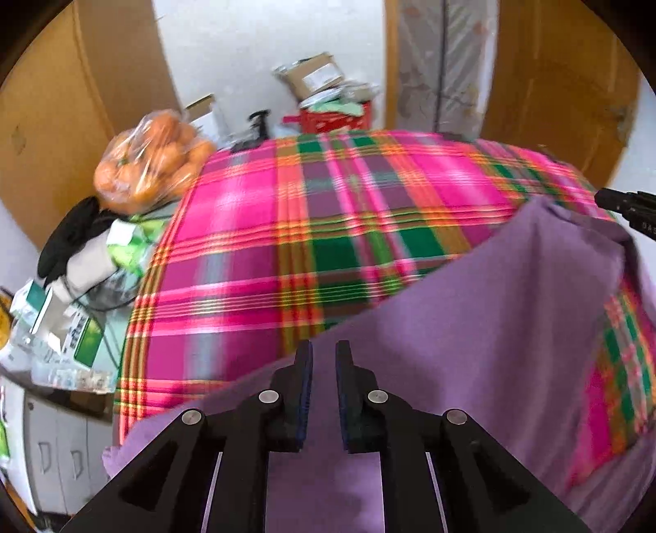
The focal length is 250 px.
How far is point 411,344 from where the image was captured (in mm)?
147

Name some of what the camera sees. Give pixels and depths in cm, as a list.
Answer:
- plaid cloth (286, 229): 22.4 cm

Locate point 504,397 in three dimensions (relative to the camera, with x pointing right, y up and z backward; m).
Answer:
(0.111, -0.072, -0.118)

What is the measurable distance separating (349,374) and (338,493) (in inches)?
3.13

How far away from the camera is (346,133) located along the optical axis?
33.7 cm

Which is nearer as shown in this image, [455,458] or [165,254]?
[455,458]

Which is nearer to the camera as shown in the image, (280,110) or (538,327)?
(538,327)

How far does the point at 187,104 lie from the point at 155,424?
4.169 ft

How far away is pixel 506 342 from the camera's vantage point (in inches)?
5.41

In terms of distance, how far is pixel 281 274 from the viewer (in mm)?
196

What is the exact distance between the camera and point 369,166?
27.7cm

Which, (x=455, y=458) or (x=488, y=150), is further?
(x=488, y=150)

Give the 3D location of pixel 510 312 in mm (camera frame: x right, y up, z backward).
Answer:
(134, -22, -148)

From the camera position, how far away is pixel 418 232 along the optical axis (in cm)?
21.1

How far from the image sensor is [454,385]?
128 millimetres

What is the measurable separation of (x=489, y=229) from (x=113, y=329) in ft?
1.82

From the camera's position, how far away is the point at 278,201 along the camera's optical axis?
0.819 ft

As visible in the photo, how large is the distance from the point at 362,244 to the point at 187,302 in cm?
15.4
